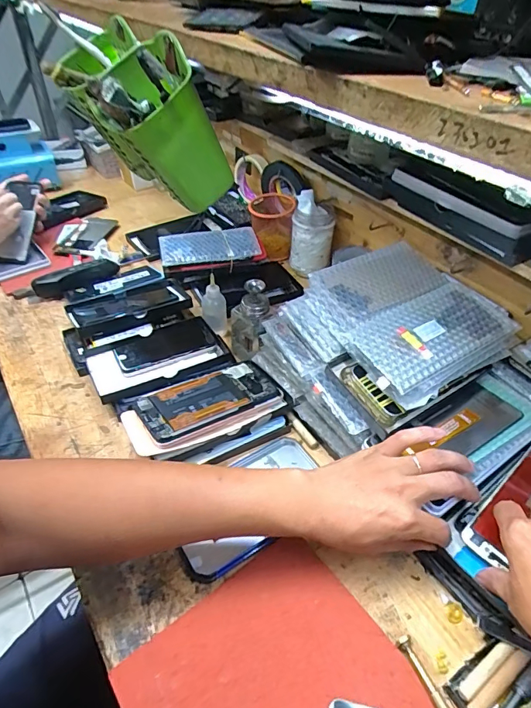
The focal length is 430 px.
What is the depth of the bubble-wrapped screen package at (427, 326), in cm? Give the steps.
Edge pixels: (362, 255), (463, 375)
Real span ≈ 18.1 cm
Span in the image = sqrt((463 - 362)^2 + (375 - 255)^2) = 157 px
Distance from the camera = focal length * real span / span in the image = 430 * 18.1 / 157 = 49.6 cm
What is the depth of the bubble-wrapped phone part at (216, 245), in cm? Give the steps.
Edge pixels: (160, 253), (259, 243)
Real span ≈ 18.0 cm
Span in the image = sqrt((259 - 160)^2 + (253 - 243)^2) = 100 px
Distance from the camera = focal length * real span / span in the image = 430 * 18.0 / 100 = 77.4 cm
